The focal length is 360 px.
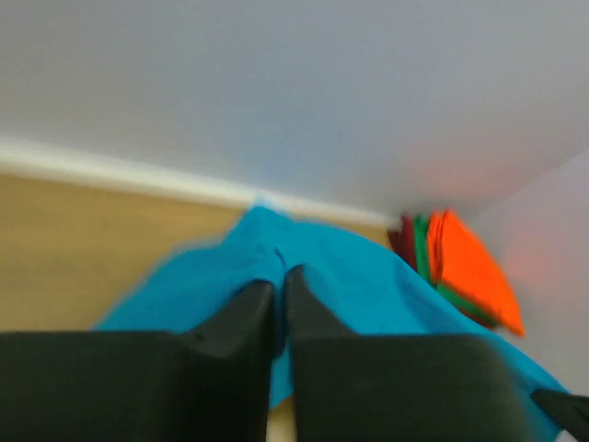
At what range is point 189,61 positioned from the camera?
43.4 cm

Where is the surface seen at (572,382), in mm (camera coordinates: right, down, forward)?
(537, 306, 694)

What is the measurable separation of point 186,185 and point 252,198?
121 mm

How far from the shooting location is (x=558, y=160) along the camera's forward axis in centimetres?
75.5

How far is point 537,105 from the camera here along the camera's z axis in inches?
23.70

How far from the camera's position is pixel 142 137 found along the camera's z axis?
52.0 cm

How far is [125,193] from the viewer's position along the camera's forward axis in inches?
21.05

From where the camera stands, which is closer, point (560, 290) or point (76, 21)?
point (76, 21)

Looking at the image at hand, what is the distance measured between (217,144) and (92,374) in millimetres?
554

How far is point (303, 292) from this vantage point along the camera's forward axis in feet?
0.353

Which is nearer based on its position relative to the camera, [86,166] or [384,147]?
[86,166]

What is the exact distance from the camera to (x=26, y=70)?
0.410 metres

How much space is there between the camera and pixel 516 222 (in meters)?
0.840

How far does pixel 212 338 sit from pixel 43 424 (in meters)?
0.046

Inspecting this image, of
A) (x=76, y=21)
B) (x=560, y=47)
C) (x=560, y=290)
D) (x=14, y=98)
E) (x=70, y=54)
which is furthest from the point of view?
(x=560, y=290)

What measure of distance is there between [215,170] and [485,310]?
1.864 feet

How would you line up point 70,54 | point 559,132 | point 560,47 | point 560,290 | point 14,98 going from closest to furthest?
point 70,54, point 14,98, point 560,47, point 559,132, point 560,290

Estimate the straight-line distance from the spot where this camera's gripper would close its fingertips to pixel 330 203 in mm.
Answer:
605

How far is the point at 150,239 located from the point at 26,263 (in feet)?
0.482

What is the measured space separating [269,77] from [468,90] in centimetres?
31.1

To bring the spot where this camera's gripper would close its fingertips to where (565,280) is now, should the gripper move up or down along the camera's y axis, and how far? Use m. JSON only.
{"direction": "down", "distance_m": 0.095}

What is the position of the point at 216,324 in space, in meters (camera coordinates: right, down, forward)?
(-0.019, 0.023, 0.084)

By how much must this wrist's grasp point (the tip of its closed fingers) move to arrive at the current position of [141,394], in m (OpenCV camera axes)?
(-0.010, -0.001, -0.112)

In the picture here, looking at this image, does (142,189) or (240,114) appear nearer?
(240,114)

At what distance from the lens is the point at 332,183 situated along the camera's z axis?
2.276ft

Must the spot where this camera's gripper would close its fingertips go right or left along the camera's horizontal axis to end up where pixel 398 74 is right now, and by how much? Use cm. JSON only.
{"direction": "right", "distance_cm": 15.0}

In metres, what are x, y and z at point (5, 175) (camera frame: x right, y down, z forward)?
(-0.378, -0.065, 0.463)
